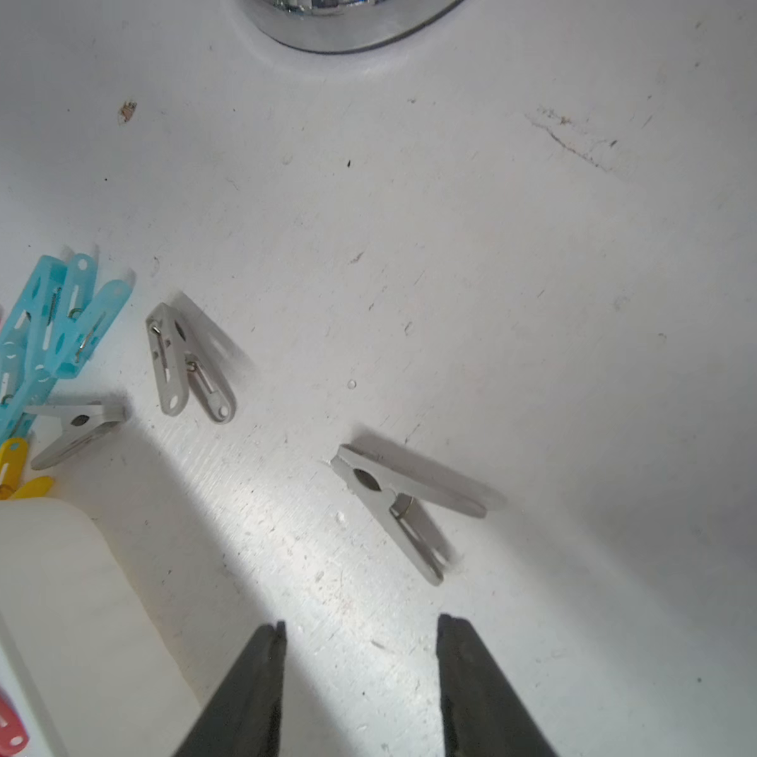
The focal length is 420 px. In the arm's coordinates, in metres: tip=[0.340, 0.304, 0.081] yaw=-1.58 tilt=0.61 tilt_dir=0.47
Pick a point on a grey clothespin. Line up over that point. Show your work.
Grey clothespin: pixel (389, 490)
Spot straight below the gripper: (394, 545)
Offset right in the image ≈ -0.001 m
Offset up in the image ≈ 0.020 m
Image right, in the arm's axes = (cos(yaw), sin(yaw)) = (cos(-1.58), sin(-1.58)) = (-0.009, -1.000)
Image up, in the arm's axes = (-sin(yaw), cos(yaw)) = (1.000, -0.009)
Move = offset right × image right + offset up × image up = -0.001 × (-0.009, -1.000) + 0.020 × (1.000, -0.009) = (0.020, 0.001) m
Target = tip + move = (0.340, 0.304) + (0.020, 0.001) = (0.360, 0.305) m
Length of the move = √(0.020² + 0.001²) = 0.02002 m
Already lined up (within 0.02 m)? 0.02002 ≥ 0.02, so no
